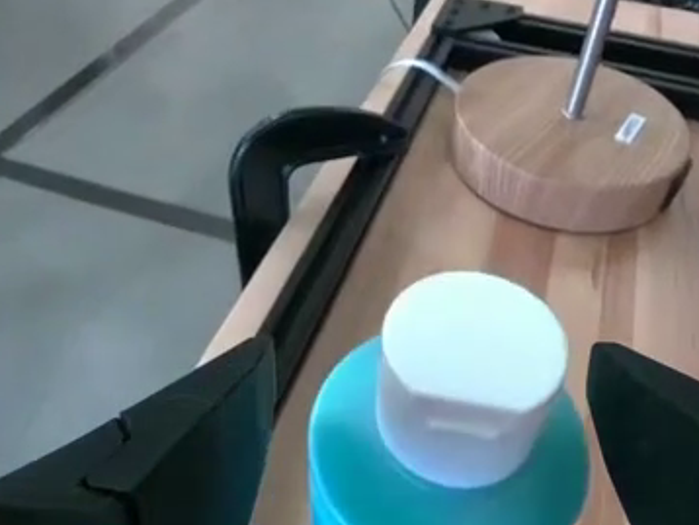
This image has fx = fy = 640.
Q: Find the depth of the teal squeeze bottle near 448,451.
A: Depth: 9 cm.
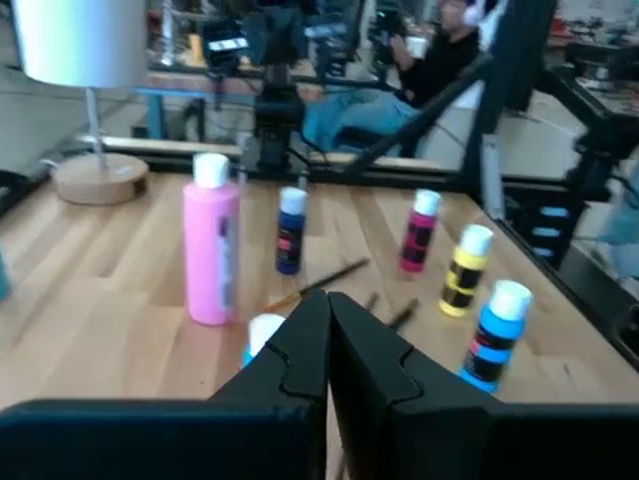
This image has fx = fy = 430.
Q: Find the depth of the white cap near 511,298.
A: Depth: 33 cm.
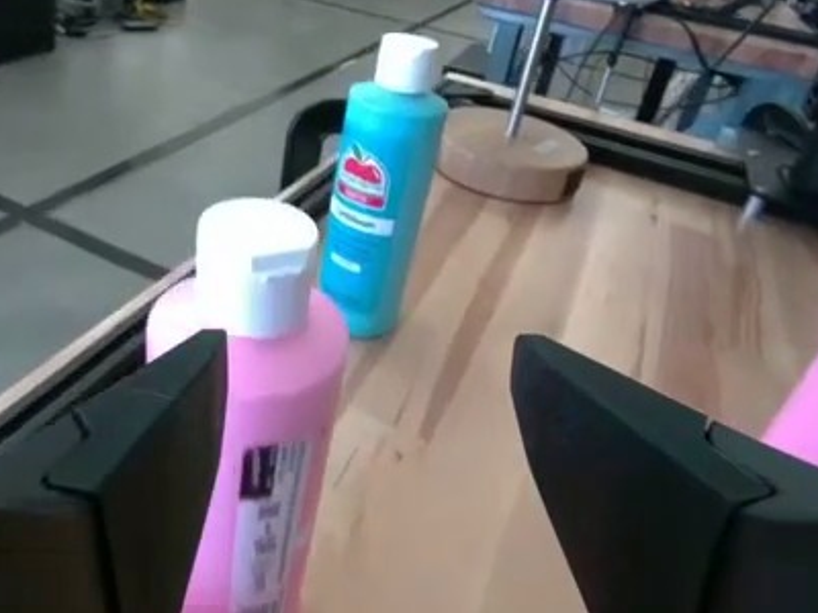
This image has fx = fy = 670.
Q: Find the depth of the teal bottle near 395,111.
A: Depth: 31 cm.
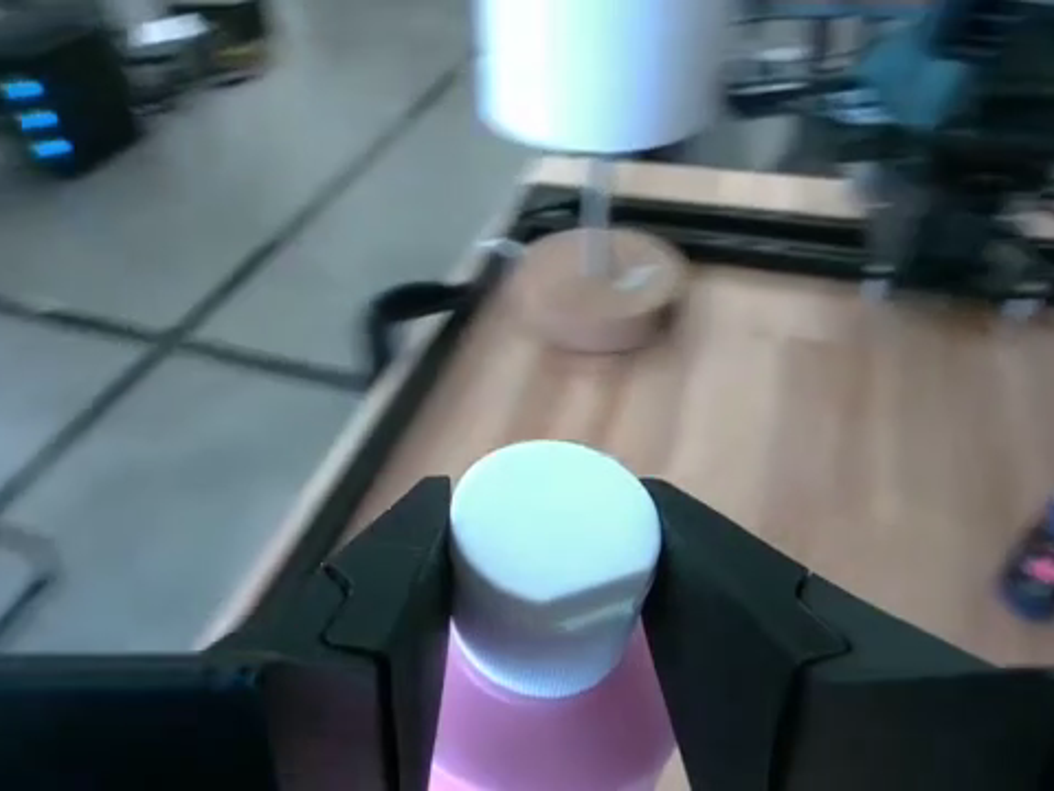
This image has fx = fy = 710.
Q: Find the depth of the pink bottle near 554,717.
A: Depth: 9 cm.
